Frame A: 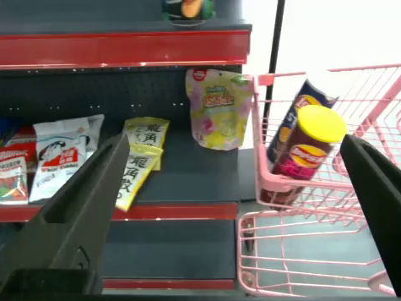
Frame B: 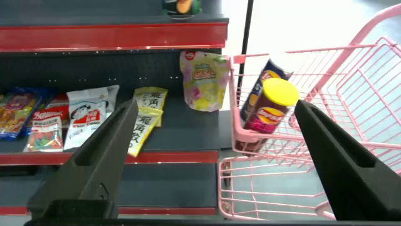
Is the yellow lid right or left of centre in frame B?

right

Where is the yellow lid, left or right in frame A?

right

